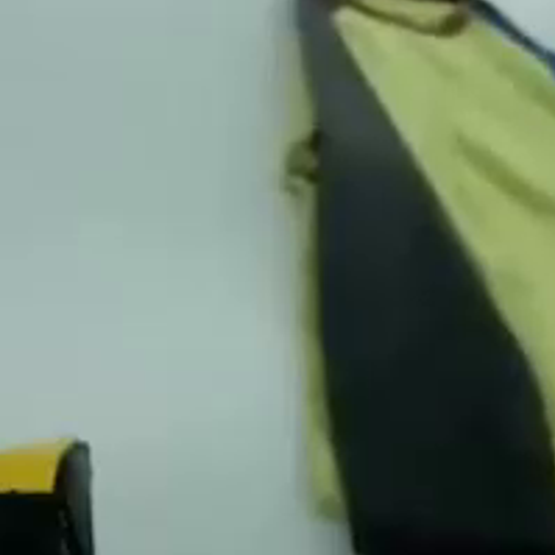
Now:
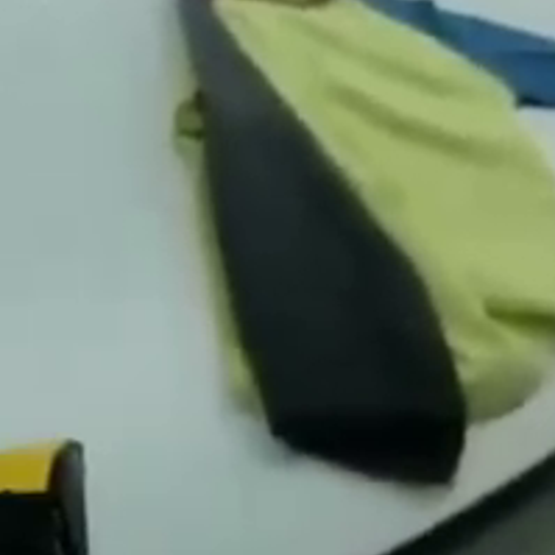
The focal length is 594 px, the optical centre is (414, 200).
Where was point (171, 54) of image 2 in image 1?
[286, 66]
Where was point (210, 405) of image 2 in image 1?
[279, 493]
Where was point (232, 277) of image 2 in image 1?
[329, 353]
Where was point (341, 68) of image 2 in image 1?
[474, 113]
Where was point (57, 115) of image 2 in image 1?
[149, 117]
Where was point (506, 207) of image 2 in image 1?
out of view
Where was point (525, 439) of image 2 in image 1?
out of view
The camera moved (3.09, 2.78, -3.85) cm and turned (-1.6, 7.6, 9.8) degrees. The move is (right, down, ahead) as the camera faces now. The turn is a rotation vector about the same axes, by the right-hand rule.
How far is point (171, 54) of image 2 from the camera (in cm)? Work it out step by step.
Match in image 1: (286, 66)
Lens distortion: too large to triangulate
Depth by eye ≈ 39.3 cm
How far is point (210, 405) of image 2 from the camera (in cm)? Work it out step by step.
Match in image 1: (279, 493)
Lens distortion: too large to triangulate
Depth by eye ≈ 24.4 cm
